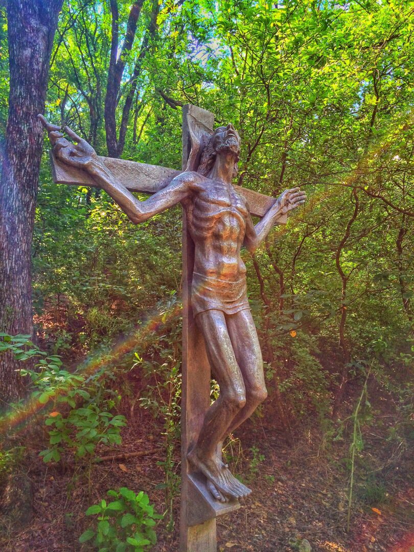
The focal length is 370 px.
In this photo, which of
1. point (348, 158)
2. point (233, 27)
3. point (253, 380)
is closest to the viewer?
point (253, 380)

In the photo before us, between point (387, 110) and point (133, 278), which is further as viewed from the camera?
point (133, 278)

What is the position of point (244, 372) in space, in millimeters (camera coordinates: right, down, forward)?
(267, 697, 2664)

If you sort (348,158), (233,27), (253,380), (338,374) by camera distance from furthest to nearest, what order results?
(338,374) → (348,158) → (233,27) → (253,380)

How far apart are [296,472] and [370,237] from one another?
3.37m

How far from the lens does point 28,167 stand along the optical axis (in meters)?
4.50

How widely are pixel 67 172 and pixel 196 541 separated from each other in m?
2.79

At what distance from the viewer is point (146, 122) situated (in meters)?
16.5

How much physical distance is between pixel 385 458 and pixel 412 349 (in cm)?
158

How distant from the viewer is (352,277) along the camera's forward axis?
564 centimetres

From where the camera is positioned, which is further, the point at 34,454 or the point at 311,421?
the point at 311,421

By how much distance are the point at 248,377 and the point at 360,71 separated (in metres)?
3.86

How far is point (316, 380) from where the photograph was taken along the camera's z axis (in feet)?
18.8

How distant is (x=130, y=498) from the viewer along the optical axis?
296 cm

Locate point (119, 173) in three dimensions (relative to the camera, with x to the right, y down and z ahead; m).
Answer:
(-0.65, -0.76, 2.75)

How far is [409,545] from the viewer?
12.7ft

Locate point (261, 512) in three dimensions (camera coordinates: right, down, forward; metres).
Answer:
(0.62, 2.66, 4.16)

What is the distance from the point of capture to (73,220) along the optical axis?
22.2 feet

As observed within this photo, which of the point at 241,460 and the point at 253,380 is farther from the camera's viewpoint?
the point at 241,460

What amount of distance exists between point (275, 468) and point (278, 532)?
0.96 metres

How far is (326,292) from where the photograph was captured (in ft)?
16.0

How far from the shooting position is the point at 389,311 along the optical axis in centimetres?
568

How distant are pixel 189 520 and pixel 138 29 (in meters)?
15.1
